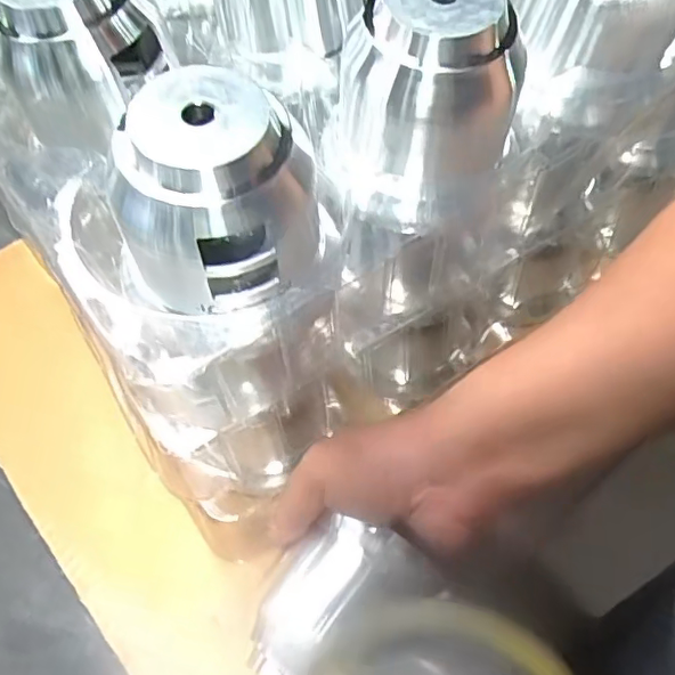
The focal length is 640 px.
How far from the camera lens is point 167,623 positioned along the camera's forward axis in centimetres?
34.3

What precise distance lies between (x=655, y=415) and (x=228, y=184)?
0.184 meters

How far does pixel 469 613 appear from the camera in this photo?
0.829 feet

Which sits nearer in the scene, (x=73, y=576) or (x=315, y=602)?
(x=315, y=602)

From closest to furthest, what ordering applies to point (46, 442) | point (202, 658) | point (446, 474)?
point (446, 474) < point (202, 658) < point (46, 442)

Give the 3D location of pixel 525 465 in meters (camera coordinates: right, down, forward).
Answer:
(0.075, 0.051, 0.256)

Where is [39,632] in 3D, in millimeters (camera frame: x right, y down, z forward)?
(-161, 159, 347)

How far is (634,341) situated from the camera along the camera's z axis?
0.242 metres

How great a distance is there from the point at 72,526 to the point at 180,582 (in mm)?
75

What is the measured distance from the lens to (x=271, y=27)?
31.5cm

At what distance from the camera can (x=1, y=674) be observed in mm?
336

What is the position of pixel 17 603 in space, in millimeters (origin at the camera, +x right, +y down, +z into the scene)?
(-178, 148, 358)

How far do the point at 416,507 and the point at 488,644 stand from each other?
5.7 centimetres

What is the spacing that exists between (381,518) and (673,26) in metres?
0.246

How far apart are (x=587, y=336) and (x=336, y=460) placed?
11.4 centimetres

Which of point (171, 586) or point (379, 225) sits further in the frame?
point (171, 586)

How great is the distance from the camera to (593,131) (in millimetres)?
317

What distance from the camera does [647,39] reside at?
0.281 m

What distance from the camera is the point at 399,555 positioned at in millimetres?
279

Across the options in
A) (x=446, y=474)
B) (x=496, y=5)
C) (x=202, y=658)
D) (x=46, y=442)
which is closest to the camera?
(x=496, y=5)

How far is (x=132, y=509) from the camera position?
37.5cm

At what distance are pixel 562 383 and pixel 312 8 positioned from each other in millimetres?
214

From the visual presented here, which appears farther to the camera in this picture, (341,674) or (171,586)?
(171,586)
